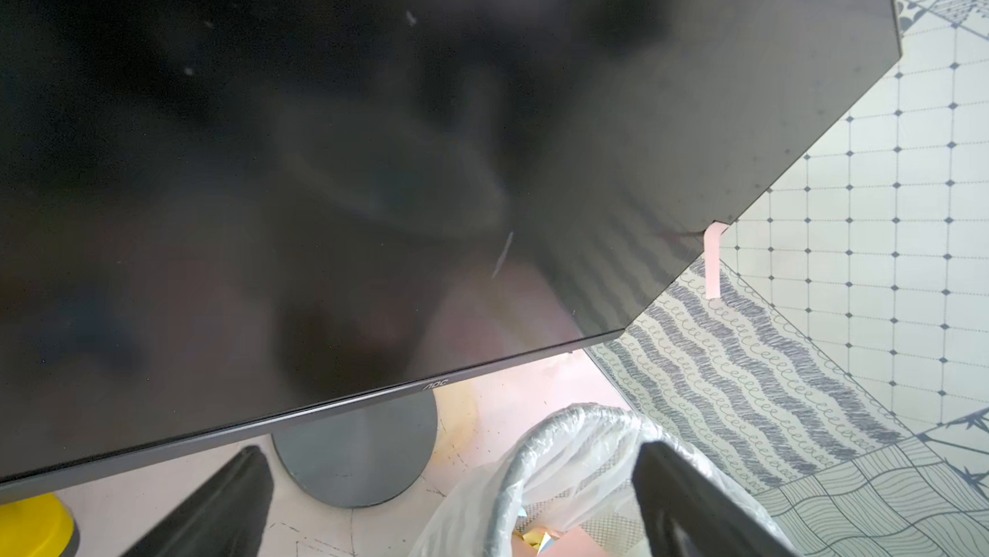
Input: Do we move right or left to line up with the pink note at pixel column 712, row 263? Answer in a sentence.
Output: In this image, the pink note at pixel column 712, row 263 sits on the gripper's right.
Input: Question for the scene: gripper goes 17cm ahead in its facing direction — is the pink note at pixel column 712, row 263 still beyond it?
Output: Yes
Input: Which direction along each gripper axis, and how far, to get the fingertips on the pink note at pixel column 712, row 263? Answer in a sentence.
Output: The hand-frame displacement from the fingertips to the pink note at pixel column 712, row 263 is 26.7cm to the right, 10.5cm down and 28.6cm forward.
